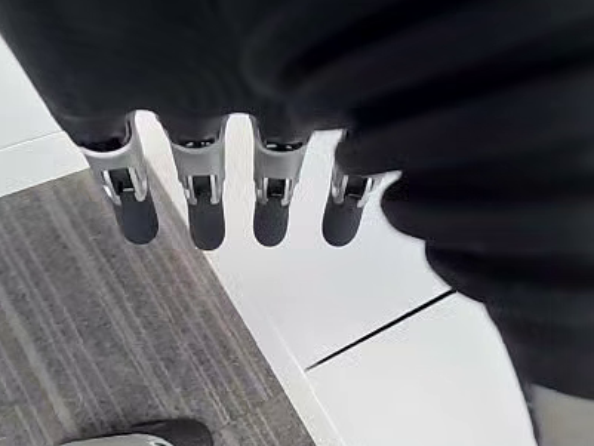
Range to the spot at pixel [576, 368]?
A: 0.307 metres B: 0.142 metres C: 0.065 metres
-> C
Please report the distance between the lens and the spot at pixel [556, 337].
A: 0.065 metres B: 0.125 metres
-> A
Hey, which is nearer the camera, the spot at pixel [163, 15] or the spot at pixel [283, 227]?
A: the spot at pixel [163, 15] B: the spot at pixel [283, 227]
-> A
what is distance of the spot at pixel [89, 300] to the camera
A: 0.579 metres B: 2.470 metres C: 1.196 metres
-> A
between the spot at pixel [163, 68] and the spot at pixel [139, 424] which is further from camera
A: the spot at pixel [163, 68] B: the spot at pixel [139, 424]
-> B
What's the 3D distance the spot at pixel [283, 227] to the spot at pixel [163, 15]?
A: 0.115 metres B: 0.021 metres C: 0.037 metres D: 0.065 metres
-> A
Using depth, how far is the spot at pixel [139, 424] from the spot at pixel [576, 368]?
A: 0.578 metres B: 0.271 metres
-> A
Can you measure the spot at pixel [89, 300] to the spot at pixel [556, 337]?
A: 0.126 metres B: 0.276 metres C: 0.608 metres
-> C
